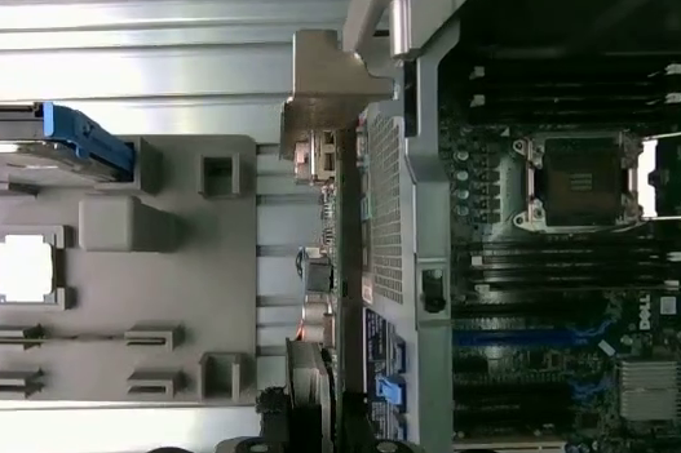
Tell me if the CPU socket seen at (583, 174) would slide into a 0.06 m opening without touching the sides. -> No
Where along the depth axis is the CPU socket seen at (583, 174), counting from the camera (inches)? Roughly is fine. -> Approximately 15 in
